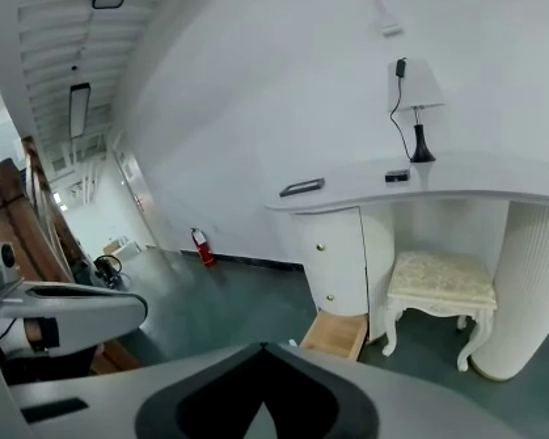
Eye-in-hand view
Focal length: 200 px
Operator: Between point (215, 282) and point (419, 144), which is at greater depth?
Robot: Point (215, 282), by depth.
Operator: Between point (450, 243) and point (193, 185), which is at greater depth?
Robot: Point (193, 185), by depth.
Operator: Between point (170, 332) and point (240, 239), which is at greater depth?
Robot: Point (240, 239), by depth.
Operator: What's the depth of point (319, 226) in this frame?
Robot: 0.64 meters or so.
